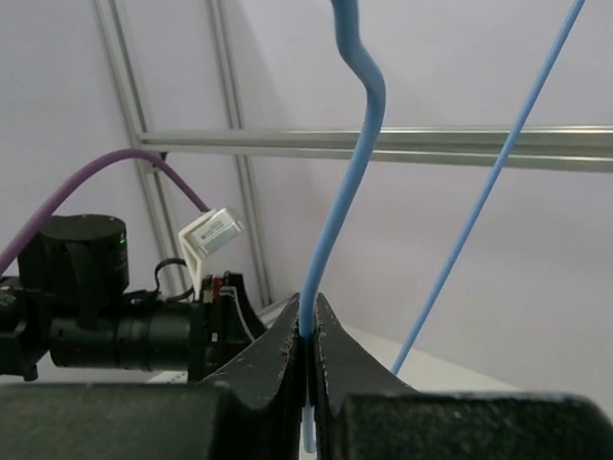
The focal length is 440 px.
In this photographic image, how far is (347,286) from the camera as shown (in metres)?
0.983

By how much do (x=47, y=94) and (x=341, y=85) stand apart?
1.630ft

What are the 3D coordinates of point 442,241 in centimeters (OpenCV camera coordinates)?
(24.3, 2.1, 77.3)

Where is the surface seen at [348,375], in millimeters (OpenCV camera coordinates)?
(8, 28, 82)

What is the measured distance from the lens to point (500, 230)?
692 mm

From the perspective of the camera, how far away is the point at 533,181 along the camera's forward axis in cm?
63.2

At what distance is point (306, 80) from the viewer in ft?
2.793

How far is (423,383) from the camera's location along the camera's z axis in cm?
80.4

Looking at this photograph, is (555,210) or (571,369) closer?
(555,210)

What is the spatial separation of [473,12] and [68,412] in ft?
2.280

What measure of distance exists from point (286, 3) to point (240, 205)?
1.548 ft

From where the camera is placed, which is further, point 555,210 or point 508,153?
point 555,210

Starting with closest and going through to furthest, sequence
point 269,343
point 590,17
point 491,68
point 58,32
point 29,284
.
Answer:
point 269,343 < point 29,284 < point 590,17 < point 491,68 < point 58,32

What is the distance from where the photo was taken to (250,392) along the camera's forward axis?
7.3 centimetres

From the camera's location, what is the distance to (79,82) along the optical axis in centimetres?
76.7

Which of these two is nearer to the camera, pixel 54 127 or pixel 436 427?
pixel 436 427

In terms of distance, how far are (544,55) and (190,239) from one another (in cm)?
50.9

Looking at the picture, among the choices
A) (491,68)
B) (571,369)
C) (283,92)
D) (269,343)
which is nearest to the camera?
(269,343)

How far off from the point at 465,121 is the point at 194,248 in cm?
49.0

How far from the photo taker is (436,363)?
2.801ft

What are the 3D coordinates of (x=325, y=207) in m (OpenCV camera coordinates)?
(0.041, -0.049, 0.945)

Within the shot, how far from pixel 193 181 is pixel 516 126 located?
0.774 meters

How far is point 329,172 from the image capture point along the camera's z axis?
0.900 meters
